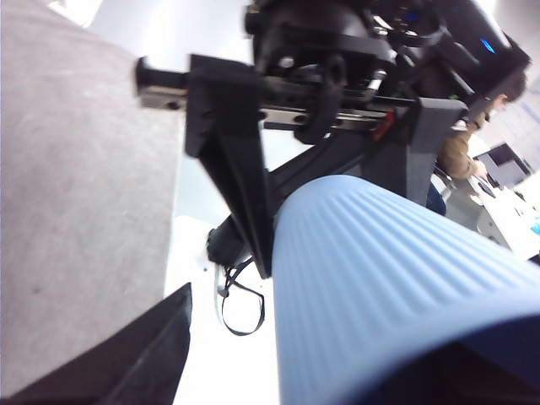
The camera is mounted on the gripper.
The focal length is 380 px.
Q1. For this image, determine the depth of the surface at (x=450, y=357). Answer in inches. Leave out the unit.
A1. 3.2

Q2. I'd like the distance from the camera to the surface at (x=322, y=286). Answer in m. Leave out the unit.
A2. 0.095

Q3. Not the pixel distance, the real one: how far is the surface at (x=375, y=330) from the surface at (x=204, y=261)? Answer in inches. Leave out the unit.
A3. 18.7

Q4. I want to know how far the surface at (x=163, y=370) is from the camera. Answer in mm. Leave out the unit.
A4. 97

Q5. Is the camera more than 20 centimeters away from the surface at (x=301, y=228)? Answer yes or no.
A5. No.

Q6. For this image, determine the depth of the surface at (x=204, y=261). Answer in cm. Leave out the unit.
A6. 52.9

